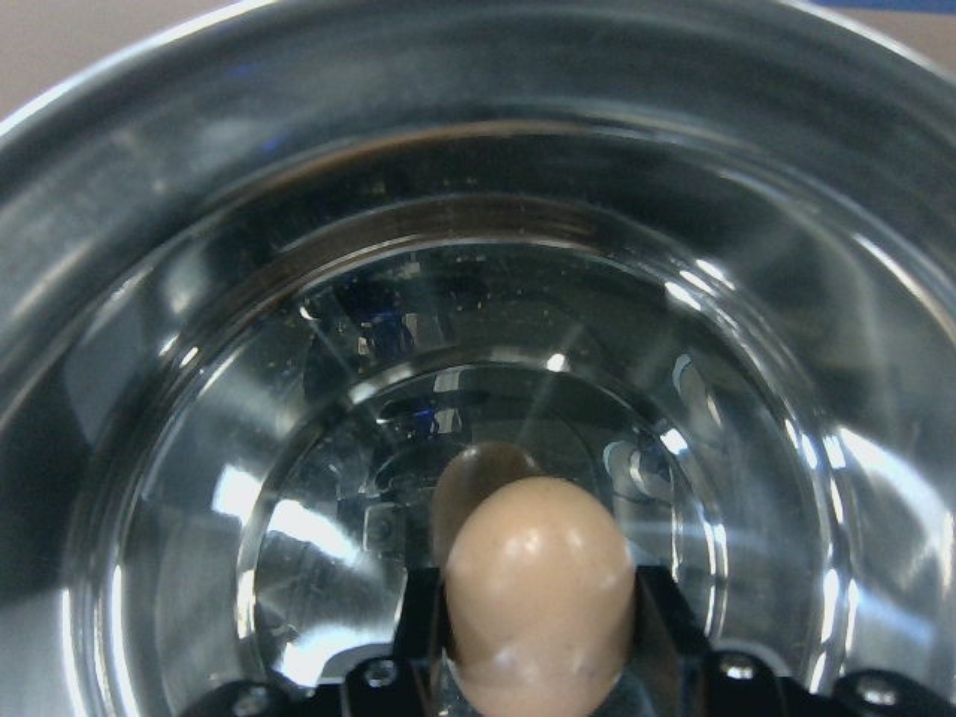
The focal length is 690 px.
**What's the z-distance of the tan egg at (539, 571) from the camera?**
0.136 m.

